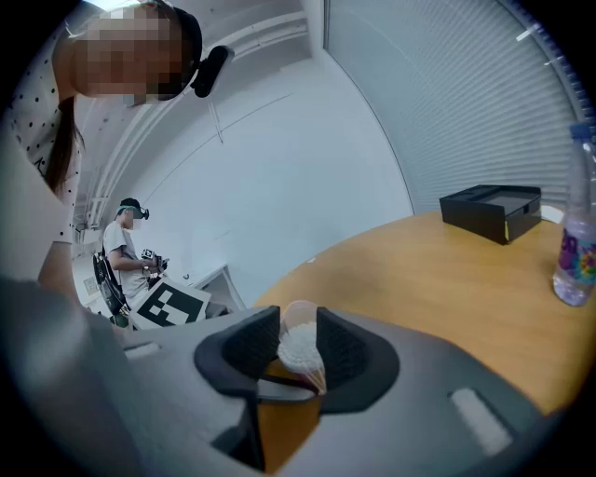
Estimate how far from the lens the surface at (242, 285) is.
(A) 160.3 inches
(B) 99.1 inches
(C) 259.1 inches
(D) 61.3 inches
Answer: (D) 61.3 inches
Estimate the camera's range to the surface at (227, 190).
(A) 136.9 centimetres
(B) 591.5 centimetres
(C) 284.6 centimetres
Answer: (A) 136.9 centimetres
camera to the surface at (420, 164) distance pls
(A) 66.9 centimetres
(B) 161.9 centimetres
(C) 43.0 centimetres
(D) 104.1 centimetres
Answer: (A) 66.9 centimetres
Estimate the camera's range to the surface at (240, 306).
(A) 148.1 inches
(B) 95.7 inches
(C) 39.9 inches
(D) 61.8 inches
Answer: (D) 61.8 inches
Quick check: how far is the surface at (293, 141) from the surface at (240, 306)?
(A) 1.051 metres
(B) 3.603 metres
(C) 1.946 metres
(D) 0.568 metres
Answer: (C) 1.946 metres
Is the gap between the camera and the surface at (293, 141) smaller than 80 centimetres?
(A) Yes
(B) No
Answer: (B) No
